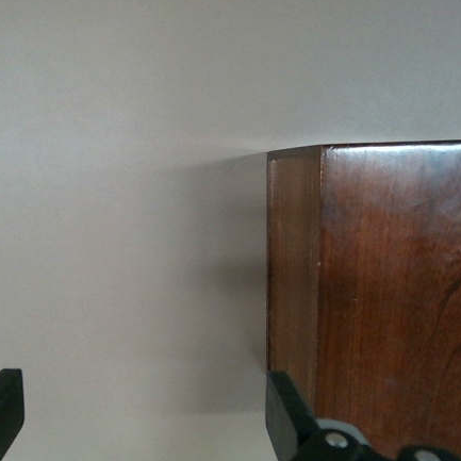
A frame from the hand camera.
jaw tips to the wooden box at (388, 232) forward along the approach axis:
234 mm
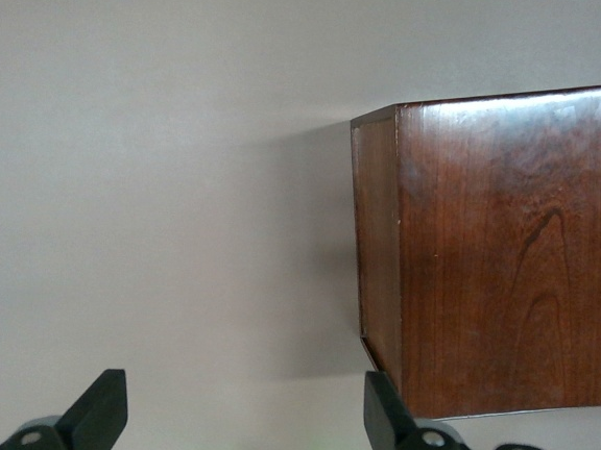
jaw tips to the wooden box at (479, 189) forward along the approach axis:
238 mm
